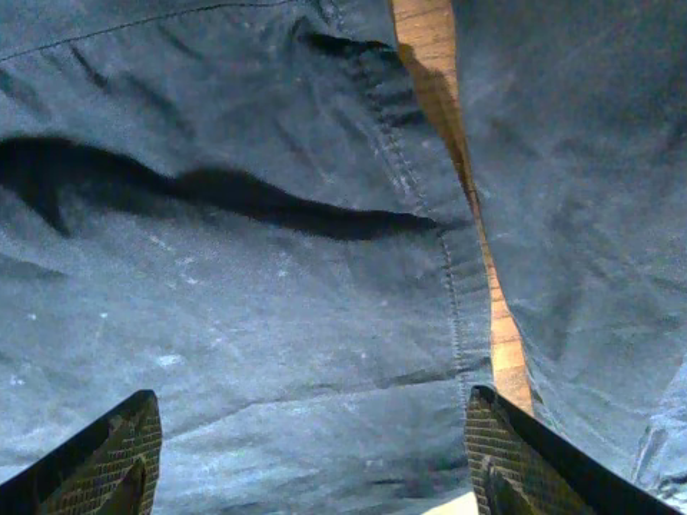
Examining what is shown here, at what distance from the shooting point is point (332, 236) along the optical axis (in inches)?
6.10

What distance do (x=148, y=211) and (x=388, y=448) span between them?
0.515 feet

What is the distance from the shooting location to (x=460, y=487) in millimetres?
246

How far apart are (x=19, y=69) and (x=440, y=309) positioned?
150mm

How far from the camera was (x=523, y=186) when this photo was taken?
142 millimetres

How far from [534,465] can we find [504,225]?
95 mm

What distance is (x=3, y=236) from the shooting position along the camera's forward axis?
0.139 meters

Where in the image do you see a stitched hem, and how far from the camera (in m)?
(457, 286), 0.168 m

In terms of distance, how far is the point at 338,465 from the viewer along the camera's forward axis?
22.6 centimetres

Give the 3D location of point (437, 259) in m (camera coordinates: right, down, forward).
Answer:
(0.032, 0.001, 0.162)

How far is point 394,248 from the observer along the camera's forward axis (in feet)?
0.522

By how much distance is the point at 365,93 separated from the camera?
12.8 cm

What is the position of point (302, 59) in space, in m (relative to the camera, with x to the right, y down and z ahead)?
(-0.011, -0.052, 0.122)

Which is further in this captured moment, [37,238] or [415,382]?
[415,382]

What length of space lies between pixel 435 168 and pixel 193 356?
115 mm

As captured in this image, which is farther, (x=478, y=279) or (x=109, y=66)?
(x=478, y=279)

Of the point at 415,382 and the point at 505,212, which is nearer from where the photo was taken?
the point at 505,212

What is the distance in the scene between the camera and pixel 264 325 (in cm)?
17.2
